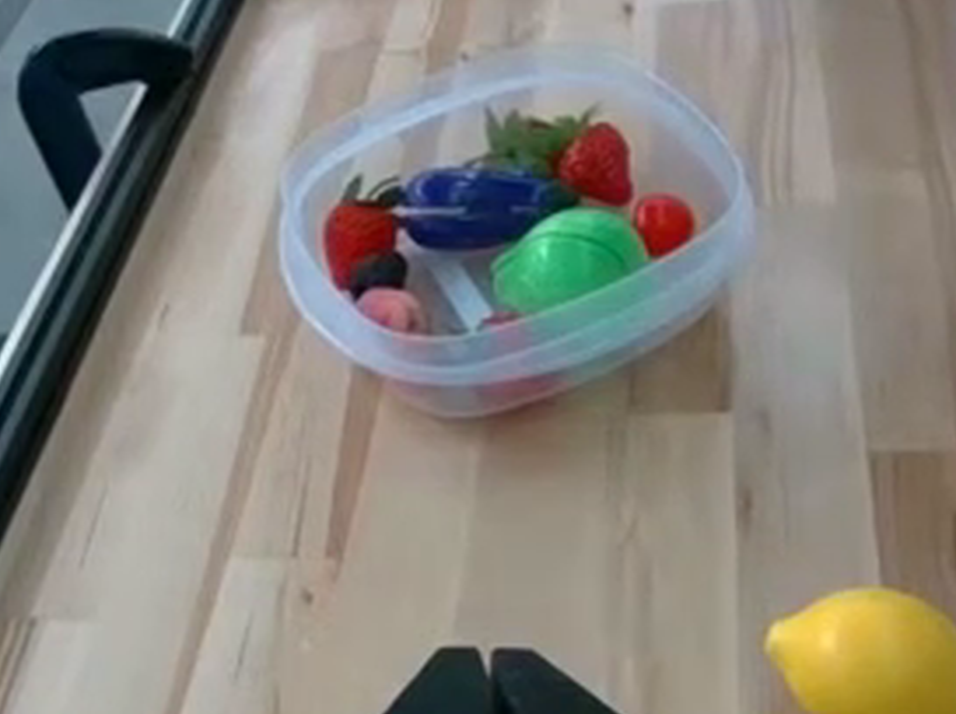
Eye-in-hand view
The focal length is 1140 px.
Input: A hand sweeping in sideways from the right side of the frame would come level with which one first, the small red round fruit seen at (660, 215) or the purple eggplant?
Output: the small red round fruit
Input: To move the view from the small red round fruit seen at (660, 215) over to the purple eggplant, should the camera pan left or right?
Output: left
